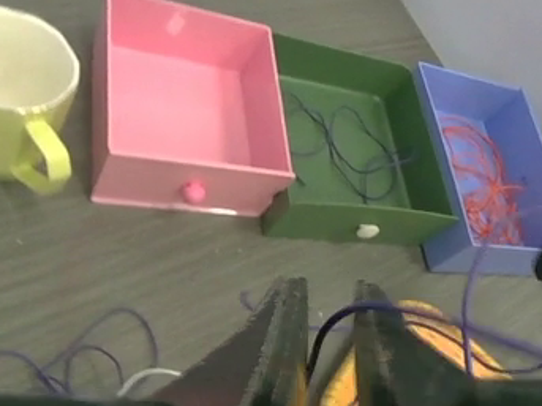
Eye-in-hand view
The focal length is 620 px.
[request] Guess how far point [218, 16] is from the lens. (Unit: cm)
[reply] It's about 56.8 cm away.
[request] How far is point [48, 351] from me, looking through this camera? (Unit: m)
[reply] Estimated at 0.445 m.
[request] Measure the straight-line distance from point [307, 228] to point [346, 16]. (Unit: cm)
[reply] They're about 33.9 cm apart.
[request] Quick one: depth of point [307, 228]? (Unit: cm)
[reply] Looks like 56.3 cm.
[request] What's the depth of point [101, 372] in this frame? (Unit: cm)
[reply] Depth: 45.3 cm.
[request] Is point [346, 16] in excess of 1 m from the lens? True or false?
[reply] false
